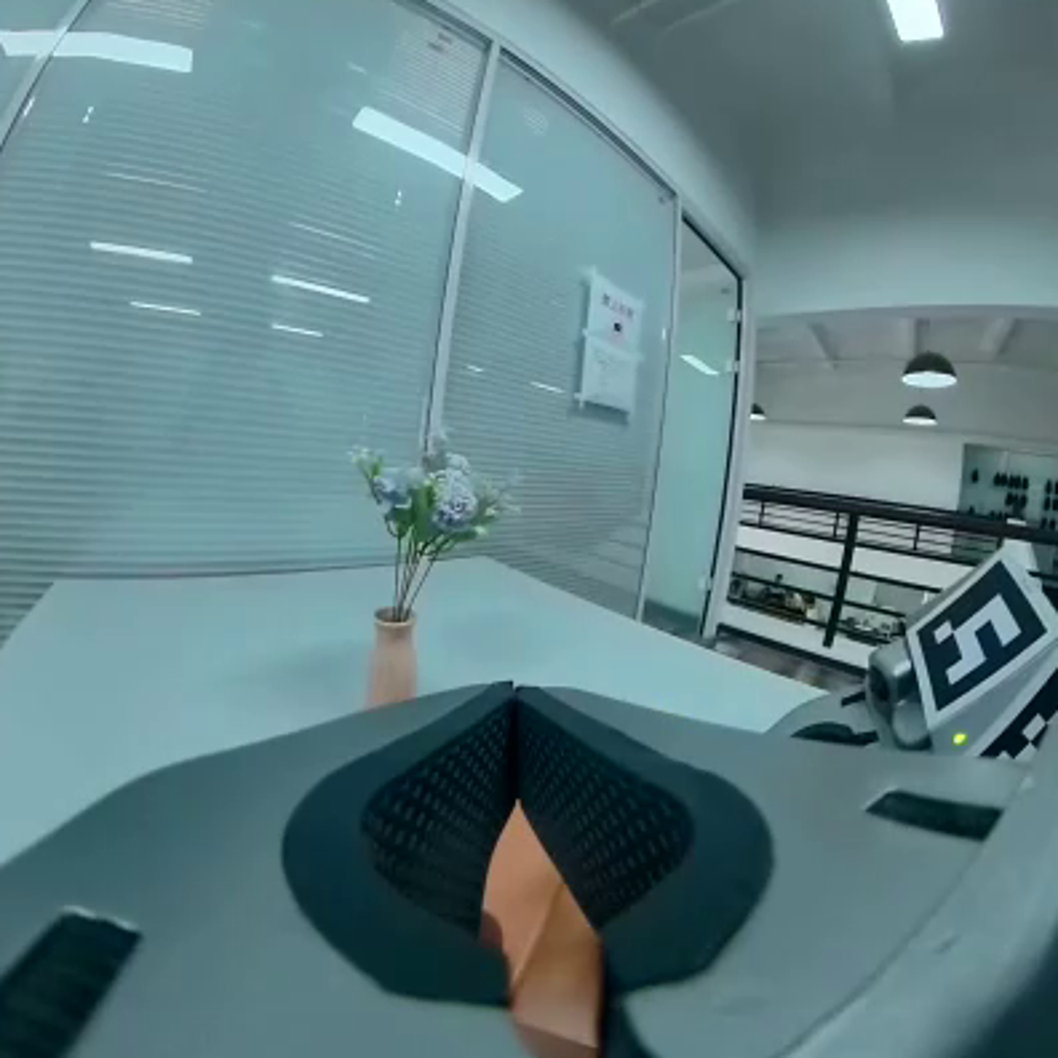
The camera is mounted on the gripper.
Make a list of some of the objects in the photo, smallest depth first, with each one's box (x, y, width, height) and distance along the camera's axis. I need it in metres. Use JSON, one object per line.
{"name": "blue flower bouquet", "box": [353, 435, 163, 188], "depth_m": 0.368}
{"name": "pink vase", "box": [366, 609, 51, 99], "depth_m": 0.382}

